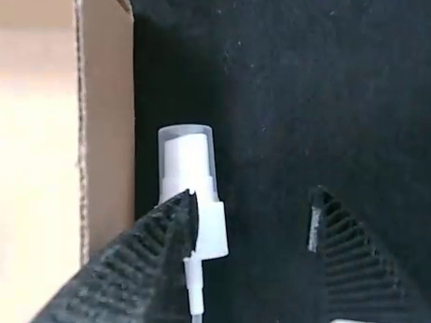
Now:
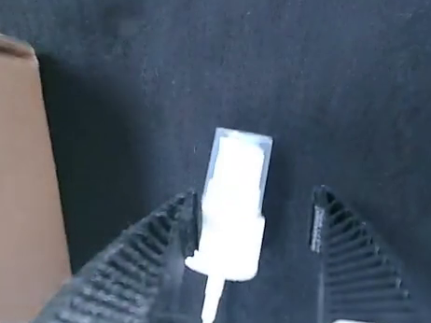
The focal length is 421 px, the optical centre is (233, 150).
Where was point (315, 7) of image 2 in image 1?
[394, 16]
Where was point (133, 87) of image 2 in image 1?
[213, 64]
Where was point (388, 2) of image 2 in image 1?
out of view
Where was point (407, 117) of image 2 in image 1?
out of view
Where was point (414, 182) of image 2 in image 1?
out of view
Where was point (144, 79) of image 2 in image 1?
[224, 58]
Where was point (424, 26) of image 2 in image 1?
out of view
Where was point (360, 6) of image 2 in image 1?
out of view
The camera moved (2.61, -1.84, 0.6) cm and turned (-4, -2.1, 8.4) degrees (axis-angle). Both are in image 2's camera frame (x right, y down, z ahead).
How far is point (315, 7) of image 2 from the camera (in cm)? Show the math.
Same point in image 1: (394, 16)
Lens distortion: small
With the camera's turn undone = (394, 16) rotated by (4, 2.1, -8.4) degrees = (392, -44)
Disparity in x = 392 - 315 = 77 px
Pixels from centre = 392 - 233 = 159 px
Depth = (focal length * move right - pixels from centre * move ahead) / disparity = (421 * 2.61 - 159 * 0.6) / 77 = (1098.81 - 95.4) / 77 = 1003.41 / 77 = 13.0 cm
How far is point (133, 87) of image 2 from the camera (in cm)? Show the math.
Same point in image 1: (213, 64)
Lens distortion: small
With the camera's turn undone = (213, 64) rotated by (4, 2.1, -8.4) degrees = (213, 36)
Disparity in x = 213 - 133 = 80 px
Pixels from centre = 213 - 233 = -20 px
Depth = (focal length * move right - pixels from centre * move ahead) / disparity = (421 * 2.61 - (-20) * 0.6) / 80 = (1098.81 - (-12)) / 80 = 1110.81 / 80 = 13.9 cm
